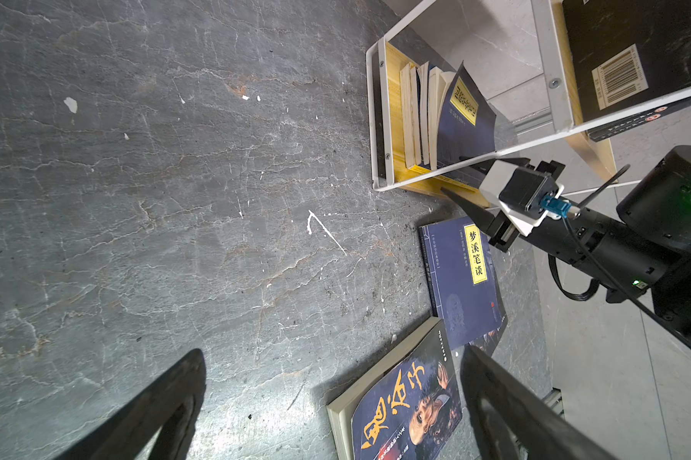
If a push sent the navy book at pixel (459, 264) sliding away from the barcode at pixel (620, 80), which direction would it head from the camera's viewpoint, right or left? left
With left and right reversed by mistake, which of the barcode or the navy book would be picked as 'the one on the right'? the navy book
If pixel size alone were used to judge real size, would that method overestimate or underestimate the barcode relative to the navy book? overestimate
